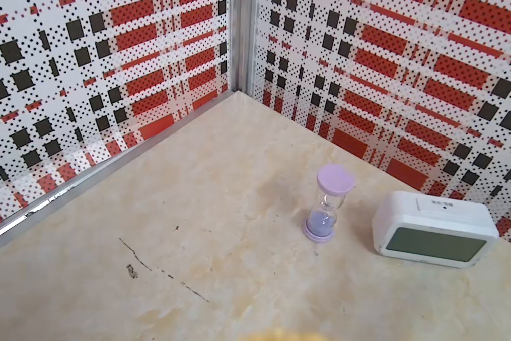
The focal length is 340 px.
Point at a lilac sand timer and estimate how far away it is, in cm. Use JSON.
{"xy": [335, 182], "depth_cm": 40.2}
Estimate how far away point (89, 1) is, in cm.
42.1
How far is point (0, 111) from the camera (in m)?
0.409
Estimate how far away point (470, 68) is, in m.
0.456
